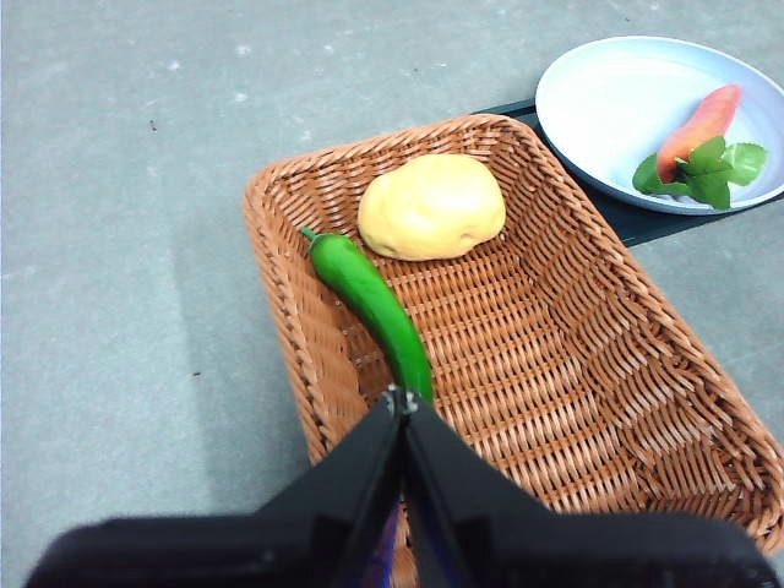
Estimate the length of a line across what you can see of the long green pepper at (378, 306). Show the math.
True size ≈ 2.5 cm
Edge pixels: (361, 319), (395, 295)
Size in the image = sqrt((395 - 361)^2 + (319 - 295)^2) = 42 px
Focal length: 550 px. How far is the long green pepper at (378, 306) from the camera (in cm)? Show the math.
Distance = focal length * true size / size in the image = 550 * 2.5 / 42 = 32.7 cm
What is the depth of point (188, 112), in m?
0.490
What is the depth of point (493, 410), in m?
0.312
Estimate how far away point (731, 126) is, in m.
0.458
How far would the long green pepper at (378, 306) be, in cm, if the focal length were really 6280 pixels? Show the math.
Distance = focal length * true size / size in the image = 6280 * 2.5 / 42 = 373.8 cm
